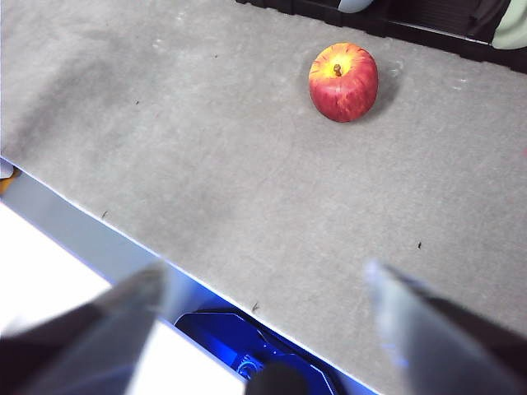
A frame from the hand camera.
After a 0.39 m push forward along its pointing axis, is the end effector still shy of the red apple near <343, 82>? nope
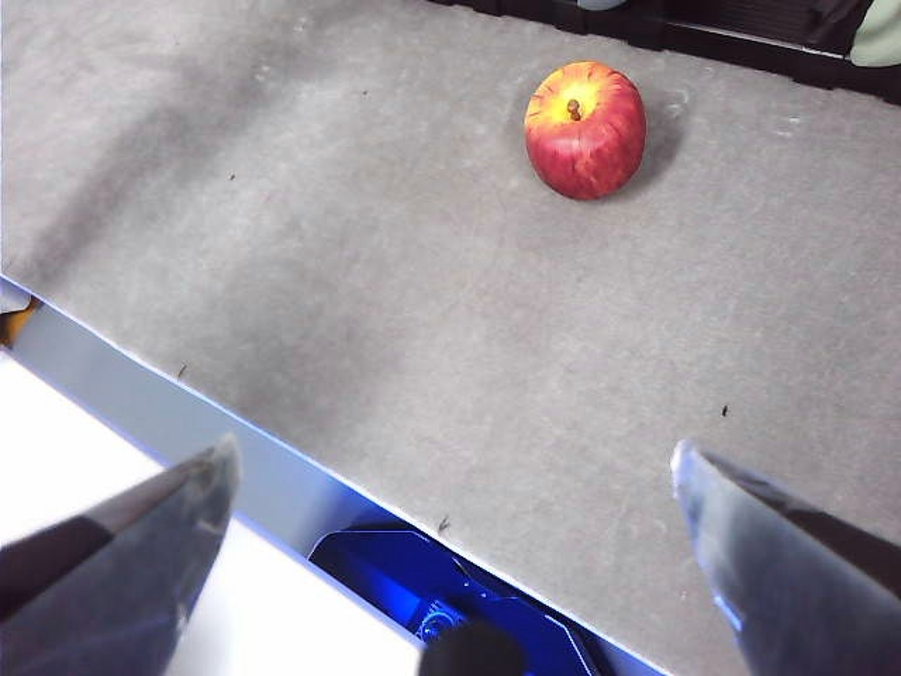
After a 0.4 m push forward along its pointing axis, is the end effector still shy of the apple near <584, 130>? nope
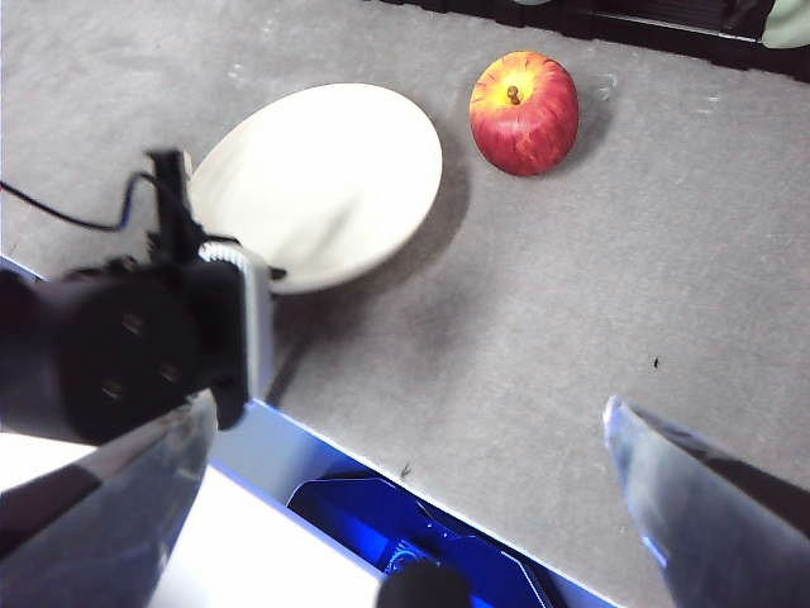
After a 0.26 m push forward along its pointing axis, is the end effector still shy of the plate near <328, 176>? yep
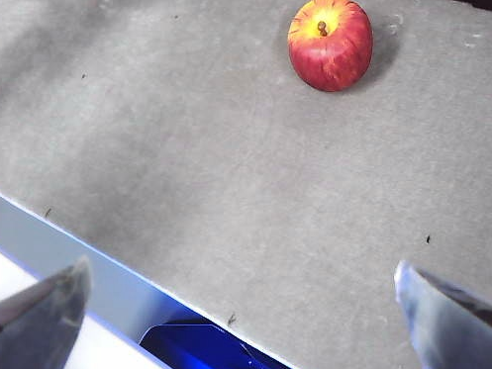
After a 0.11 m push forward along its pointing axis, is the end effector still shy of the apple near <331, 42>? yep
